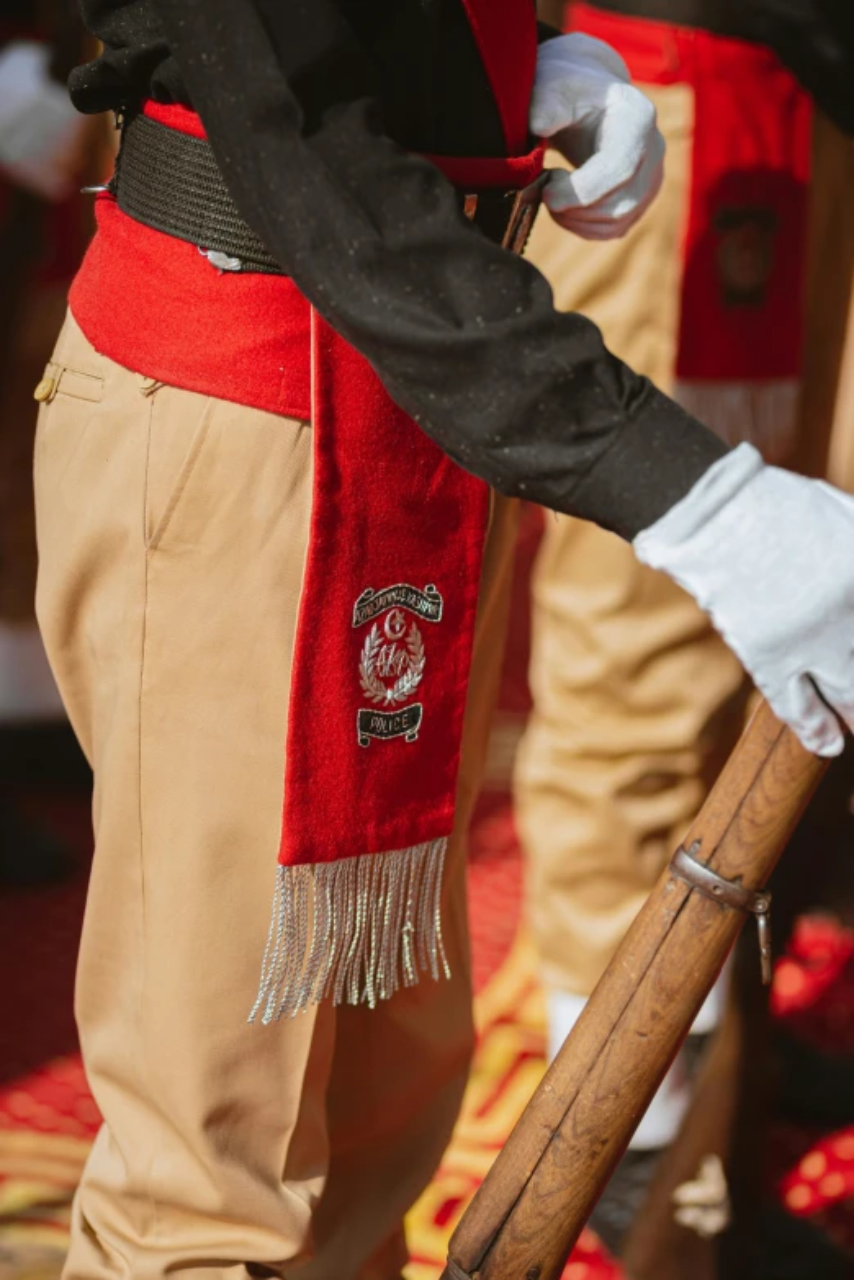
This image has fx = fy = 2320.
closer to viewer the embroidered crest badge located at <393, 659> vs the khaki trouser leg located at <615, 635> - the embroidered crest badge
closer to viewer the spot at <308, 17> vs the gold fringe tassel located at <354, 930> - the spot at <308, 17>
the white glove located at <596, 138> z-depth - 1.34 m
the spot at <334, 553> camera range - 1.19 m
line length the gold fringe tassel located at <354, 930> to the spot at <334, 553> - 0.21 m
